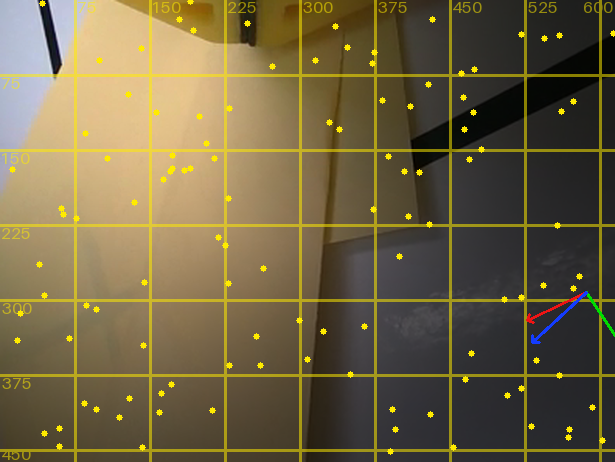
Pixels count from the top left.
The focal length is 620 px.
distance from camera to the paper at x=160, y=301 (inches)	4.1
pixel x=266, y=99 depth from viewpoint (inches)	3.7
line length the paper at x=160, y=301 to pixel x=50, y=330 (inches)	1.6
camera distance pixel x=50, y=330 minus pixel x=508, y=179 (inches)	2.1
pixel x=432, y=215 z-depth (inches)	3.1
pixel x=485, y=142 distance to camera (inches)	3.0
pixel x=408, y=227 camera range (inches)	3.2
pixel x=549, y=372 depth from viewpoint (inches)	2.8
